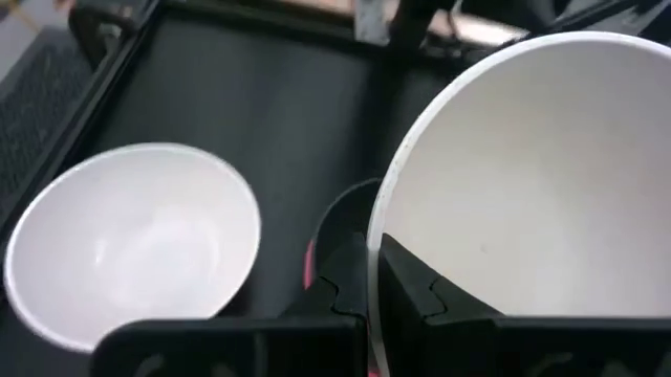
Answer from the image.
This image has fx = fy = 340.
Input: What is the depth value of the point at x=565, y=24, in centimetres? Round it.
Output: 52
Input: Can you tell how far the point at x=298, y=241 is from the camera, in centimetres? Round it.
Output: 33
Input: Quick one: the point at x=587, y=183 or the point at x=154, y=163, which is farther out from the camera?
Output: point at x=154, y=163
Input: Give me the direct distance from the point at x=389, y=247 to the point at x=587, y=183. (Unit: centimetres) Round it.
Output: 11
